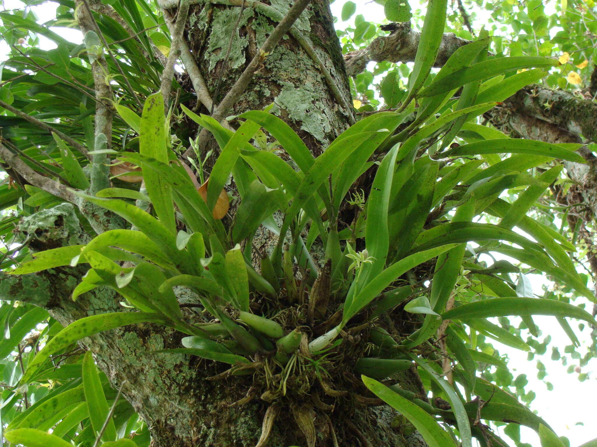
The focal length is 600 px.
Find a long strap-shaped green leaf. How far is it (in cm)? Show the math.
Position in the image: (85, 331)
Opposite edges: (21, 378), (162, 316)
Apparent size = √((162 − 21)² + (378 − 316)²) = 154 px
True size ≈ 16.1 cm
Distance = focal length × true size / apparent size = 600 × 16.1 / 154 = 62.7 cm
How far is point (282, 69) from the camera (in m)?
0.962
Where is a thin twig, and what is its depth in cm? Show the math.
Position in the image: (54, 75)
Opposite edges: (12, 46), (94, 97)
Apparent size = √((94 − 12)² + (97 − 46)²) = 97 px
True size ≈ 15.3 cm
Distance = focal length × true size / apparent size = 600 × 15.3 / 97 = 94.6 cm
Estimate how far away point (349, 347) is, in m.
0.688
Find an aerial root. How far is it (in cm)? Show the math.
Position in the image: (235, 370)
Opposite edges: (207, 379), (263, 362)
Apparent size = √((263 − 207)² + (379 − 362)²) = 59 px
True size ≈ 6.4 cm
Distance = focal length × true size / apparent size = 600 × 6.4 / 59 = 65.1 cm
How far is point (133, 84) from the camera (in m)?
1.164
